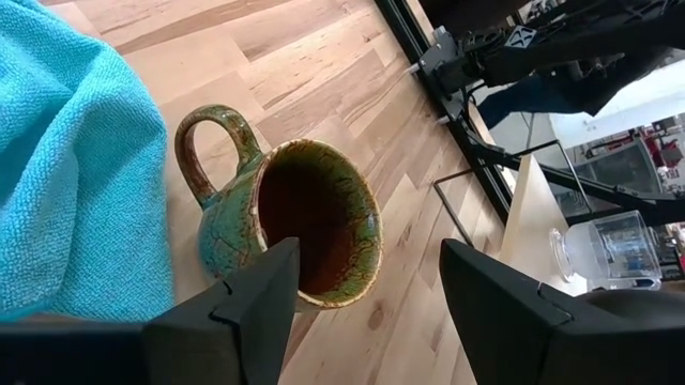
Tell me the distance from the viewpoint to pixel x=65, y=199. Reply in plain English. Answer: I'd estimate 7.5 inches.
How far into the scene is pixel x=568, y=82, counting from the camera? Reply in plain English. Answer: It's 20.7 inches away.
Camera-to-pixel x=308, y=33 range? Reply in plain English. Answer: I'd estimate 16.8 inches.
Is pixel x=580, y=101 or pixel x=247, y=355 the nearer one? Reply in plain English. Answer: That's pixel x=247, y=355.
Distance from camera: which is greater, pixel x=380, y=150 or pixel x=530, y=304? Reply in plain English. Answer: Farther: pixel x=380, y=150
